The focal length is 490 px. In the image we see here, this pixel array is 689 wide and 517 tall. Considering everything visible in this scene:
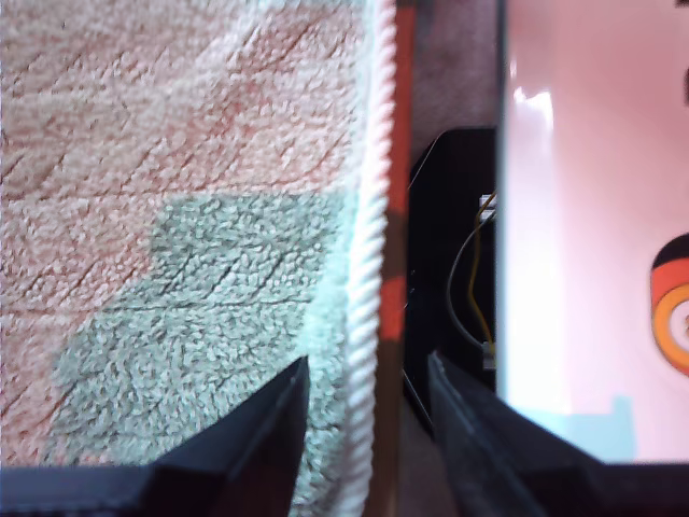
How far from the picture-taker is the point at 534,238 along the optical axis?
16.3 cm

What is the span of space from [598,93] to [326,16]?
9.7 cm

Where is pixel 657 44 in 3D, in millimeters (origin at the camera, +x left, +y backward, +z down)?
(-100, -159, -72)

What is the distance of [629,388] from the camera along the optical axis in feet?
0.50

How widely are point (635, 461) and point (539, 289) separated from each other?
0.06 meters

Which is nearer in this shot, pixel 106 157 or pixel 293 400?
pixel 293 400

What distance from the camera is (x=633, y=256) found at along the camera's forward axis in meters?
0.15

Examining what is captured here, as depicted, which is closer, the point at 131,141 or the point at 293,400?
the point at 293,400

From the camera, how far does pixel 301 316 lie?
0.537ft

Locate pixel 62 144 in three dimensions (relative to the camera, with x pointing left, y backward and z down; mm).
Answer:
(104, -176, -43)

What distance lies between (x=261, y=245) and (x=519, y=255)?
8.8 cm

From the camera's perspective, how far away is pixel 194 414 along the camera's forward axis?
16.5 centimetres

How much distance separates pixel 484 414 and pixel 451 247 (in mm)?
725

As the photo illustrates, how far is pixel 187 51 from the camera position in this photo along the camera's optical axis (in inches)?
6.96

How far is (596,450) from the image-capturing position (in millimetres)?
153

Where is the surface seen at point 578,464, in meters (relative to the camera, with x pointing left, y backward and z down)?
(-0.035, -0.075, 0.031)

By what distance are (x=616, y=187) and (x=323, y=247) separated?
3.81 inches

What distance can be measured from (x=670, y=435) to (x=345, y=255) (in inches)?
4.53

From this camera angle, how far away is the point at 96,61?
181 mm

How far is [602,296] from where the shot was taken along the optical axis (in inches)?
6.12
